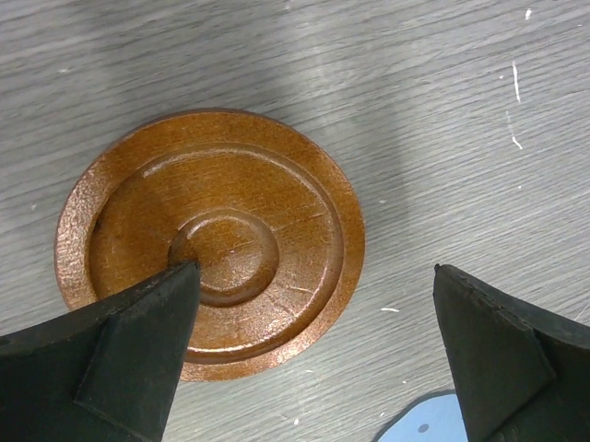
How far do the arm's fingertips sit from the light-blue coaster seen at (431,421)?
That's about 14.5 cm.
